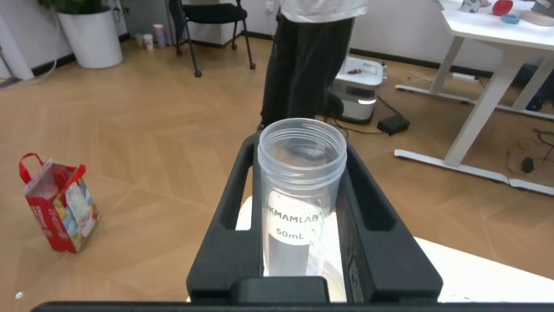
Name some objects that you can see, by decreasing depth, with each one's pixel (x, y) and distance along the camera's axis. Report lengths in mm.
white paper cup: [148, 38]; 2605 mm
black chair: [222, 13]; 2202 mm
white plant pot: [93, 38]; 2139 mm
black power adapter: [395, 124]; 1778 mm
black power adapter: [527, 165]; 1582 mm
teal tape roll: [512, 19]; 1253 mm
white desk: [519, 42]; 1044 mm
red gift bag: [58, 197]; 870 mm
white desk: [466, 277]; 297 mm

